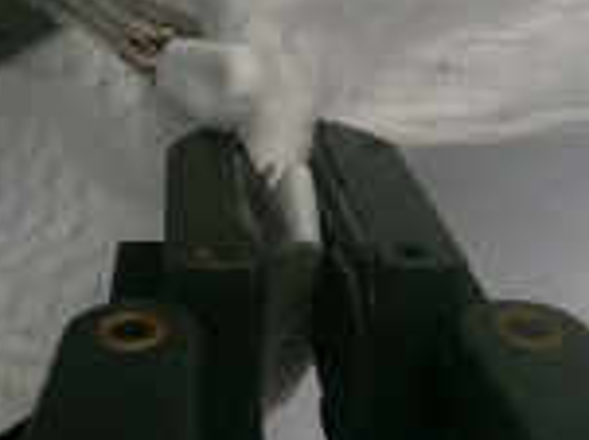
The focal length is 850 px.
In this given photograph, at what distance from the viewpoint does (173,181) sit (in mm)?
88

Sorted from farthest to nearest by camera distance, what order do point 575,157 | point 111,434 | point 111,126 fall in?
point 575,157, point 111,126, point 111,434

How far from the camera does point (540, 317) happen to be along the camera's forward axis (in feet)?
0.241

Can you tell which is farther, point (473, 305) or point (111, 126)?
point (111, 126)

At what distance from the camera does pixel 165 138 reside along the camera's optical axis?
0.394 feet

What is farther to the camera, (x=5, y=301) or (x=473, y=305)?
(x=5, y=301)

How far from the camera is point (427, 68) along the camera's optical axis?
127mm

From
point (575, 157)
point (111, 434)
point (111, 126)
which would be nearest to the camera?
point (111, 434)

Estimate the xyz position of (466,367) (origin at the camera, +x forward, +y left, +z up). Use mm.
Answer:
(69, -13, -11)

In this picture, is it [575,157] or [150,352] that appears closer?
[150,352]

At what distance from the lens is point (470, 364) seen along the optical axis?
0.068m

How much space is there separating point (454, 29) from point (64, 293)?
0.252ft

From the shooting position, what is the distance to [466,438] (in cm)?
7.1

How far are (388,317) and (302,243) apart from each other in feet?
0.046

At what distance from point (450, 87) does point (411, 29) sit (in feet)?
0.034

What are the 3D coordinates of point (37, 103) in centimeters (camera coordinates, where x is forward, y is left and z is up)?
(14.7, 4.6, 2.1)

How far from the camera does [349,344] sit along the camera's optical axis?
7.9 cm

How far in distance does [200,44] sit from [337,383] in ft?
0.141

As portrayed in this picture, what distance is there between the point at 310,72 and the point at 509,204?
83mm

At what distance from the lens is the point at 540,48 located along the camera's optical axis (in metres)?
0.136

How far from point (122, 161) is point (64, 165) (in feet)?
0.069

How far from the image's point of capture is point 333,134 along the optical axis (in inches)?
3.86

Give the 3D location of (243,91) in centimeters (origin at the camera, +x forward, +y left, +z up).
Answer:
(9.5, 0.6, 1.5)
